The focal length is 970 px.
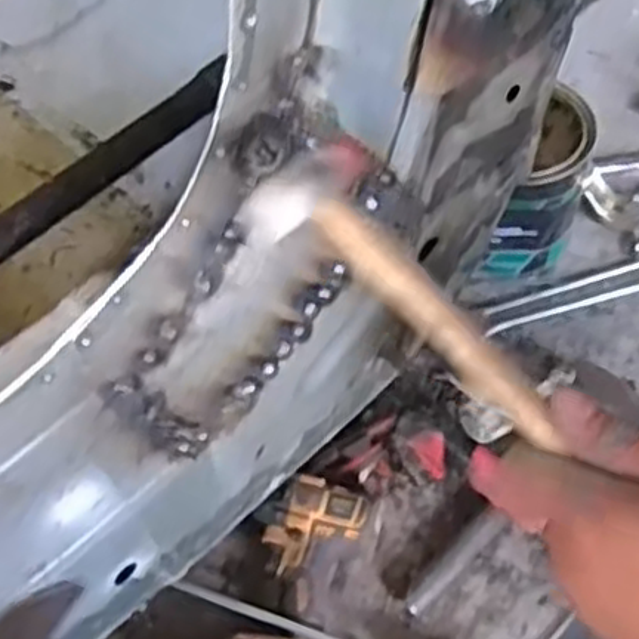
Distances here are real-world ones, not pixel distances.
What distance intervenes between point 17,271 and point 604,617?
450 mm

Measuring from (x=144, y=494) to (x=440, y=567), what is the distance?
477 mm

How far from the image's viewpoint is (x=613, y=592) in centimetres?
37.7

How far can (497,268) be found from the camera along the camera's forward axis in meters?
1.090

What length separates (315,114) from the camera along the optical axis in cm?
47.6

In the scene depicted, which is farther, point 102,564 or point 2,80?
point 2,80

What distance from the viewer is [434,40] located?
0.416 m

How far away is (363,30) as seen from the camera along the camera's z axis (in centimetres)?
44.0

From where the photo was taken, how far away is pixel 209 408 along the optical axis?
0.495m

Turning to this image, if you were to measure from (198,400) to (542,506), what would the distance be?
0.623 ft

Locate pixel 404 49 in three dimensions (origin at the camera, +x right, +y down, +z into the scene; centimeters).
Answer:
(3.7, -11.6, 42.5)

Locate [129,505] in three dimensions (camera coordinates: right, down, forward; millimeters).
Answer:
(-93, 92, 480)

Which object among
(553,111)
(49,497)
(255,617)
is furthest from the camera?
(553,111)

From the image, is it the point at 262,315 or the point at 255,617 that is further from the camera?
the point at 255,617

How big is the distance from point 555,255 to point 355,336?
25.34 inches

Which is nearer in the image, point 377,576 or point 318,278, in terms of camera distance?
point 318,278

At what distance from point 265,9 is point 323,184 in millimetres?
85

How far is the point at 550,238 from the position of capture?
42.34 inches

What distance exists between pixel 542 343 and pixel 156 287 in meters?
0.653

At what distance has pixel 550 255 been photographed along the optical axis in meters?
1.114

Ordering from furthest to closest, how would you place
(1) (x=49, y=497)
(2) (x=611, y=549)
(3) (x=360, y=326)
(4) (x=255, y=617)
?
(4) (x=255, y=617), (3) (x=360, y=326), (1) (x=49, y=497), (2) (x=611, y=549)

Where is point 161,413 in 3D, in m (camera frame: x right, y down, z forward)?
(-0.080, 0.048, 0.496)

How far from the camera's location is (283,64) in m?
0.457
